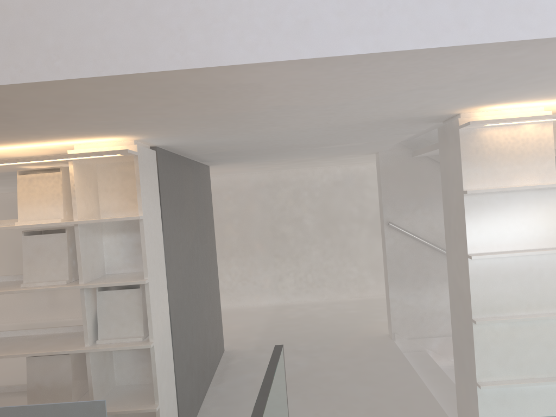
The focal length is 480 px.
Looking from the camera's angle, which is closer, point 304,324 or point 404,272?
point 404,272

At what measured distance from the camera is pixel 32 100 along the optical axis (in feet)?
4.81

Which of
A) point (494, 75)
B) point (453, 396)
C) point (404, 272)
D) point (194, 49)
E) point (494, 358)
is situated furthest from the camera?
point (404, 272)

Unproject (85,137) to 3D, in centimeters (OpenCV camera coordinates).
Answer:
(-91, -34, 227)

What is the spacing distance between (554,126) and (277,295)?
4.58 meters

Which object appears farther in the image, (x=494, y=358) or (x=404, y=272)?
(x=404, y=272)

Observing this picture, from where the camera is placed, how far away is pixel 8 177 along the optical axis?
4.23 metres

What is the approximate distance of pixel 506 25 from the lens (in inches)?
48.7

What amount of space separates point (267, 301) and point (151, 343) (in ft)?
14.0

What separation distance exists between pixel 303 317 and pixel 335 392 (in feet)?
7.33

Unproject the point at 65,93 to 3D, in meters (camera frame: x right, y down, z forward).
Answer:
(-0.62, -0.34, 1.41)

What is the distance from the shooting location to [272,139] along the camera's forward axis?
297 centimetres

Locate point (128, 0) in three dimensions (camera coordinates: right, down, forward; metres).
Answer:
(-0.39, -0.54, 1.26)

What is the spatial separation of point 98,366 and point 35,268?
626 mm

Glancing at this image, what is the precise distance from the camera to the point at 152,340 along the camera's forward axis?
2501 mm

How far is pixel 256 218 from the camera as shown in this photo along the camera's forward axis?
21.7 feet

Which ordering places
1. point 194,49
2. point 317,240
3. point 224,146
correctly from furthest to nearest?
1. point 317,240
2. point 224,146
3. point 194,49

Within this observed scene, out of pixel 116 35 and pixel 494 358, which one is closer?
pixel 116 35

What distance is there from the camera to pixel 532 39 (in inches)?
48.7

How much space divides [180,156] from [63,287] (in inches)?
52.5

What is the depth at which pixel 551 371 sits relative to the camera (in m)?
2.46

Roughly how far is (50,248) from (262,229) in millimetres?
4174

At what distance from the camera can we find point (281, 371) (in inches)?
51.8
